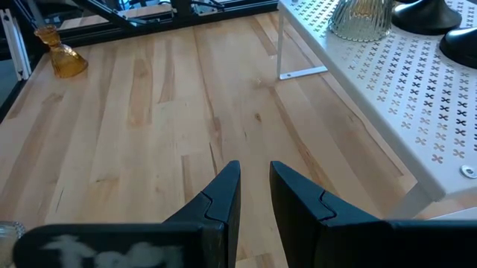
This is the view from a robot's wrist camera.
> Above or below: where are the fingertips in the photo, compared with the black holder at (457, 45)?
Below.
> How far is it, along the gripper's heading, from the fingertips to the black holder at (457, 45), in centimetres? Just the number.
15
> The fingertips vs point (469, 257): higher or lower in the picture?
Higher.
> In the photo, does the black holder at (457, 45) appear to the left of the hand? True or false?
False.
